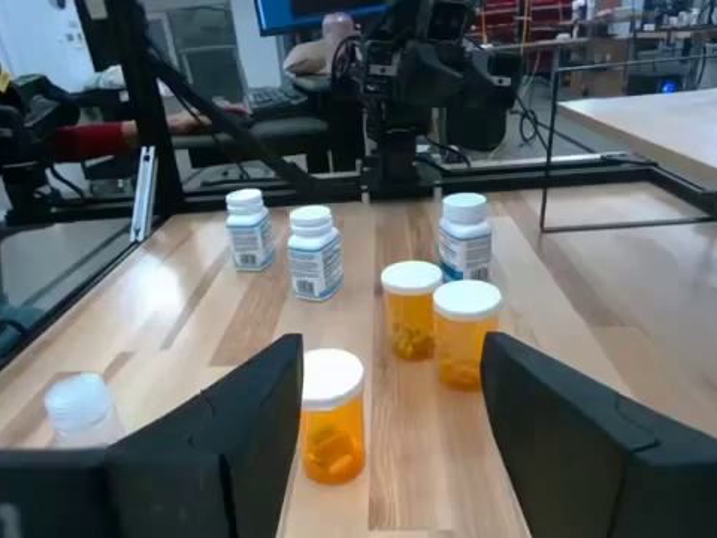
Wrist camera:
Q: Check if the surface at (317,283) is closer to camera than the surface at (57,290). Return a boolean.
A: True
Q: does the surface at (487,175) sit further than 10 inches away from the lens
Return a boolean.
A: True
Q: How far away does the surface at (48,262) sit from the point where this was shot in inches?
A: 24.9 inches.
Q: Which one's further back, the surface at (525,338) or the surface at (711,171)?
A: The surface at (525,338).
